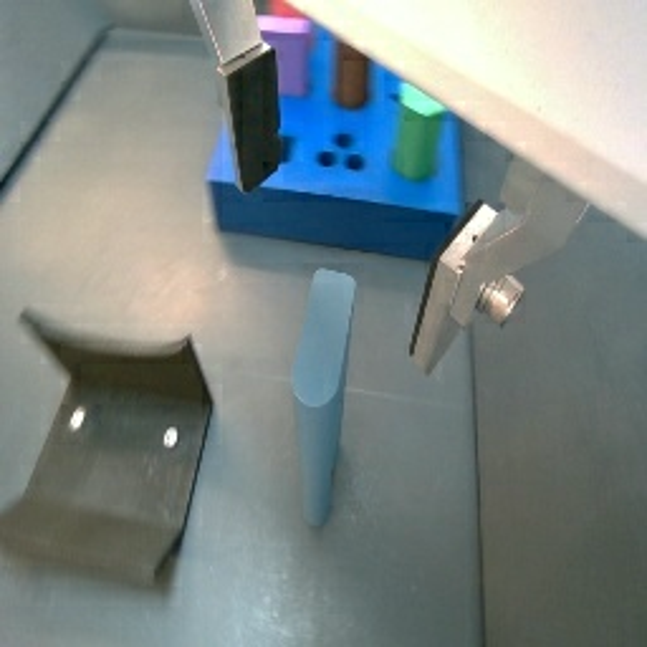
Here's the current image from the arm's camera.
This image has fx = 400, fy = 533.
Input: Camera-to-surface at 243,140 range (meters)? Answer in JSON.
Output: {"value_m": 0.145}
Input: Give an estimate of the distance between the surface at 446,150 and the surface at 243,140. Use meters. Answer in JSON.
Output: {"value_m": 0.283}
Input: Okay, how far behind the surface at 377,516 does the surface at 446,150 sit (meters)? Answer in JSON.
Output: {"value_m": 0.093}
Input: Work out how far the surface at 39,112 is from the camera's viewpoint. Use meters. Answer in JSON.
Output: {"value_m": 0.466}
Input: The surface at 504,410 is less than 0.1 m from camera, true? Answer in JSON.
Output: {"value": false}
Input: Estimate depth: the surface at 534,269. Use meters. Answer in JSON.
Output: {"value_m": 0.311}
